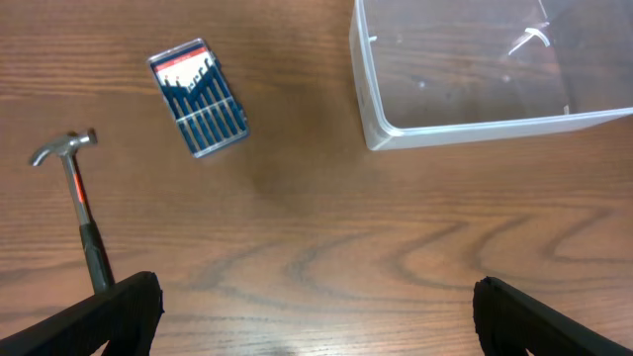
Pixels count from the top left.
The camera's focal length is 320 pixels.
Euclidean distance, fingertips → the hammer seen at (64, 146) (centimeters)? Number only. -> 38.0
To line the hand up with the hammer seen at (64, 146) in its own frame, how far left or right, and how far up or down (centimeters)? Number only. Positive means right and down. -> [-27.8, 5.0]
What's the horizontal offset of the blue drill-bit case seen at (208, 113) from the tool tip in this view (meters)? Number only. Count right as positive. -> -0.126
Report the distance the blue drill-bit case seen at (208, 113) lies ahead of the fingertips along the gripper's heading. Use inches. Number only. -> 11.4
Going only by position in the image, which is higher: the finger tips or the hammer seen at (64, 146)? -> the hammer seen at (64, 146)
